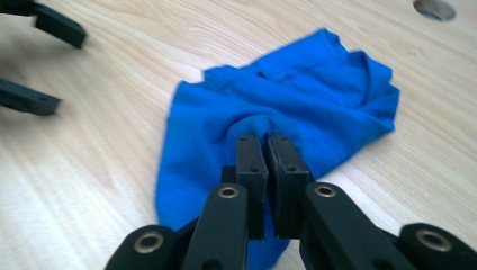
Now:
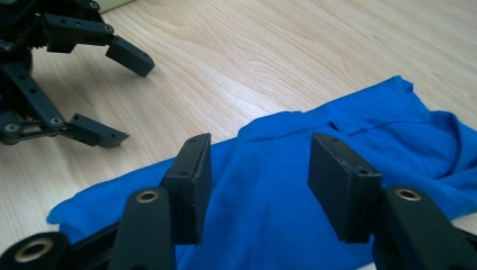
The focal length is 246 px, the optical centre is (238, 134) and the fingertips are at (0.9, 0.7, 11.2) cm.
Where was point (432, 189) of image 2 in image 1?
[350, 119]
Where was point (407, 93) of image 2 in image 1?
[331, 43]
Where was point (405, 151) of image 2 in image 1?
[326, 90]
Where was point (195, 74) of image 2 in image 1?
[132, 43]
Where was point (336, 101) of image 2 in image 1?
[269, 56]
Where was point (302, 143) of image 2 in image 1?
[234, 93]
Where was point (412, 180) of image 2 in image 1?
[333, 113]
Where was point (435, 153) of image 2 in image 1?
[351, 88]
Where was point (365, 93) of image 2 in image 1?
[293, 46]
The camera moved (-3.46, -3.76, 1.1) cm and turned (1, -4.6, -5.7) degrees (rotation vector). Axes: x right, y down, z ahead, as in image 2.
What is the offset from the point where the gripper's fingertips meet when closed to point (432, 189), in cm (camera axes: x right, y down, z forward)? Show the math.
In image 1: (350, 119)
Lens distortion: small
With the camera's turn undone = (350, 119) rotated by (-1, 4.6, 5.7) degrees = (375, 135)
Parallax in x = 375 - 432 = -57 px
Pixels from centre = 375 - 238 = 137 px
Depth = (focal length * move right - pixels from centre * move ahead) / parallax = (246 * (-3.46) - 137 * 1.1) / (-57) = (-851.16 - 150.7) / (-57) = -1001.86 / (-57) = 17.6 cm
Right of the camera: about 14.1 cm
Down from the camera: about 4.0 cm
Offset = (right, down, depth) - fingertips = (14.1, 4.0, 17.6) - (0.9, 0.7, 11.2) = (13.2, 3.3, 6.4) cm
If I closed now, would that point be between the fingertips? no
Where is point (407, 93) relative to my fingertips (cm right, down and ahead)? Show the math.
In image 1: (331, 43)
Lens distortion: small
With the camera's turn undone = (331, 43) rotated by (-1, 4.6, 5.7) degrees = (362, 56)
Parallax in x = 362 - 407 = -45 px
Pixels from centre = 362 - 238 = 124 px
Depth = (focal length * move right - pixels from centre * move ahead) / parallax = (246 * (-3.46) - 124 * 1.1) / (-45) = (-851.16 - 136.4) / (-45) = -987.56 / (-45) = 21.9 cm
Right of the camera: about 15.3 cm
Down from the camera: about -3.7 cm
Offset = (right, down, depth) - fingertips = (15.3, -3.7, 21.9) - (0.9, 0.7, 11.2) = (14.4, -4.4, 10.7) cm
If I closed now, would that point be between the fingertips? no
